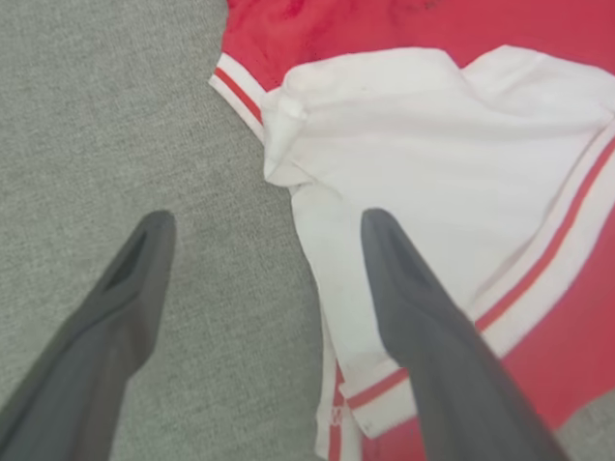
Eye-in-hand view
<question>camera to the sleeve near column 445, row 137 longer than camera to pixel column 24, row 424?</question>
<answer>Yes</answer>
